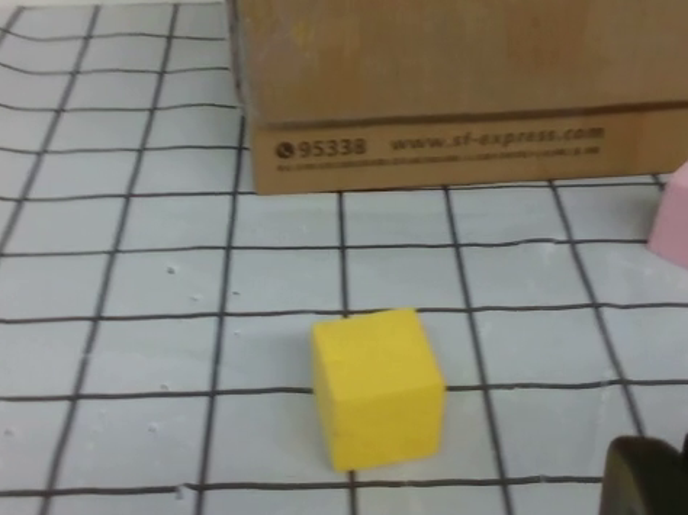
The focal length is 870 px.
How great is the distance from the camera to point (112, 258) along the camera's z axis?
14.60 inches

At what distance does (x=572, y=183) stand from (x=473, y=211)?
52 millimetres

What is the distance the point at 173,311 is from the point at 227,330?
0.03 m

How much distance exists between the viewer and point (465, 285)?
35.7cm

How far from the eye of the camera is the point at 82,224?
0.39 m

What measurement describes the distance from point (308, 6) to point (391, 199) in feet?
0.33

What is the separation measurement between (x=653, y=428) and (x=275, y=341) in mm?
137

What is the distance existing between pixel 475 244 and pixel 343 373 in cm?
12.7

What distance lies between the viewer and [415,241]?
1.242ft

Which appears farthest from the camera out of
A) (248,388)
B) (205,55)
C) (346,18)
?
(205,55)

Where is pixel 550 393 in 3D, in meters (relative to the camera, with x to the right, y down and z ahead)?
(0.073, 0.048, 0.312)

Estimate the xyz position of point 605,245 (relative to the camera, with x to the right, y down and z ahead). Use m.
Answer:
(0.111, -0.005, 0.376)

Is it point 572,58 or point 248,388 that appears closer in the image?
point 248,388

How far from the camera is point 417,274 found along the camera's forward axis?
1.187ft

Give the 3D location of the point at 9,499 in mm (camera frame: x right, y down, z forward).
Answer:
(-107, 78, 279)

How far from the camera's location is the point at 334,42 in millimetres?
350

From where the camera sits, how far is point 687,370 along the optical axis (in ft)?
1.05

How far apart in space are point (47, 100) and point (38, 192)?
8.8 centimetres

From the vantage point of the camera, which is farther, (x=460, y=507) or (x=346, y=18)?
(x=346, y=18)

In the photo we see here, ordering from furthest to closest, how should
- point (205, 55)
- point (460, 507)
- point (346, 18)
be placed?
point (205, 55)
point (346, 18)
point (460, 507)

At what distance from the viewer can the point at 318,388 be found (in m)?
0.29

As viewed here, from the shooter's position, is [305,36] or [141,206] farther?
[141,206]

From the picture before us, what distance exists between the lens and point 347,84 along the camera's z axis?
364mm
